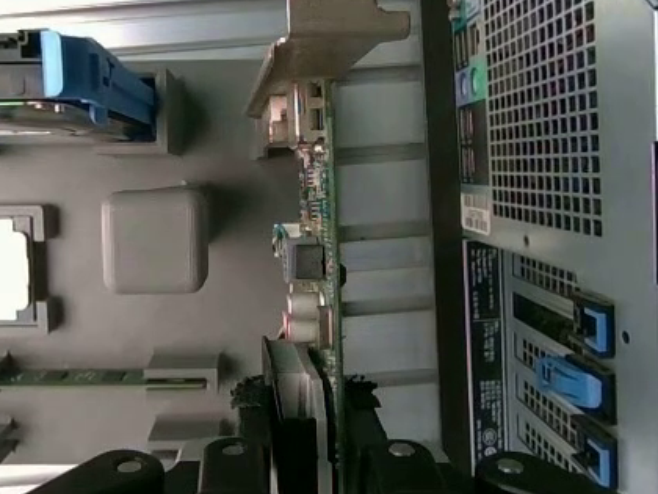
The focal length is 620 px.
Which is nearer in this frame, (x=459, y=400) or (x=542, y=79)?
(x=542, y=79)

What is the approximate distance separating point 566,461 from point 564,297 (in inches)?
2.74

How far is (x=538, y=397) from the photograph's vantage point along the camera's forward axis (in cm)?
29.1

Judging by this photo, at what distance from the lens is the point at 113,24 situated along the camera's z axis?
11.69 inches

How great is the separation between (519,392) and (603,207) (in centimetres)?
15.1

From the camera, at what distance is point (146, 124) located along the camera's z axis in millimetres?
255

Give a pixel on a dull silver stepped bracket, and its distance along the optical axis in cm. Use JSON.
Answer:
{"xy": [318, 16], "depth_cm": 11.5}

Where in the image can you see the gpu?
(315, 232)

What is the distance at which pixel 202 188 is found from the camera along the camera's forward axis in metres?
0.307

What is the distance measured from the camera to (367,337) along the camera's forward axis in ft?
1.084

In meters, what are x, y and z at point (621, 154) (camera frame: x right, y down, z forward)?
(0.078, -0.025, 0.172)

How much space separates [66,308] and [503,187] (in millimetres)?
218

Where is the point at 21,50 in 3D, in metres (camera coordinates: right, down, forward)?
(-0.080, -0.051, 0.151)

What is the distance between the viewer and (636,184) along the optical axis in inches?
6.55

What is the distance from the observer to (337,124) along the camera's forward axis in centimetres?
31.4

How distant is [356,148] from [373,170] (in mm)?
14

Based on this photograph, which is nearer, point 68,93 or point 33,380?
point 68,93

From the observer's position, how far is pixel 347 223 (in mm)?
321

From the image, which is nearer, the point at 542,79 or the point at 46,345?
the point at 542,79
